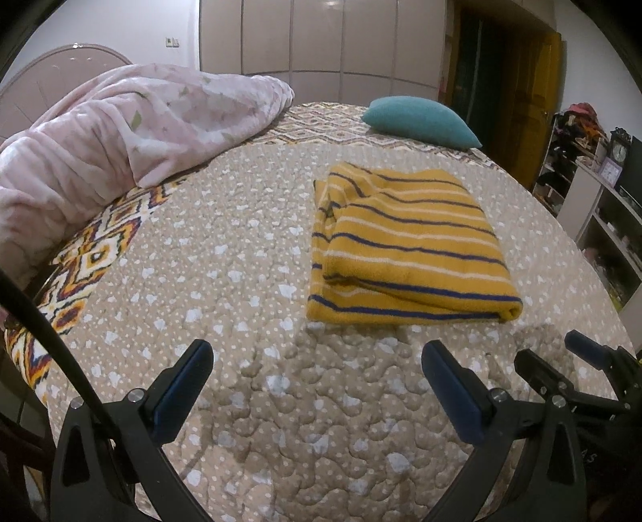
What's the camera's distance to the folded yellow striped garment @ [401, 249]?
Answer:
Around 8.3 in.
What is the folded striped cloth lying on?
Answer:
It is lying on the beige patterned quilt on the bed.
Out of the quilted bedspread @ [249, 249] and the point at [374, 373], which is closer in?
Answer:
The point at [374, 373].
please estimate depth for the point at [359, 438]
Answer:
Around 5.3 in.
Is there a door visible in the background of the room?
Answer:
Yes, a brown wooden door can be seen at the back of the room.
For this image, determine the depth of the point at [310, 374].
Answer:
Around 6.8 in.
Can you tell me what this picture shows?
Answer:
A bedroom scene seen from a gripper's camera, with a folded striped cloth, a pillow and a bunched-up pink blanket on a bed, and a door and shelves in the background.
